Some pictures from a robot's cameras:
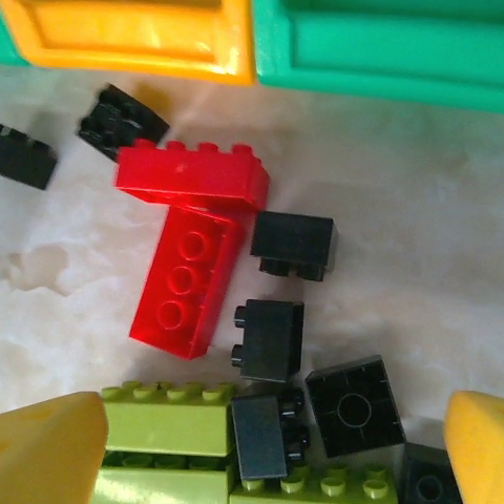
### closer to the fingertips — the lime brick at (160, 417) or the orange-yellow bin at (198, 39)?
The lime brick.

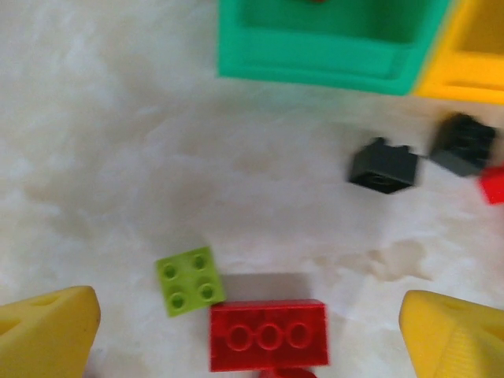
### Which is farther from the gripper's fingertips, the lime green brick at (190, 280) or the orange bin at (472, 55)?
The orange bin.

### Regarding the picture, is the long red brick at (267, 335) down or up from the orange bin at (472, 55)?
Down.

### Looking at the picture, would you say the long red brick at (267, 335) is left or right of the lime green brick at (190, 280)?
Right.

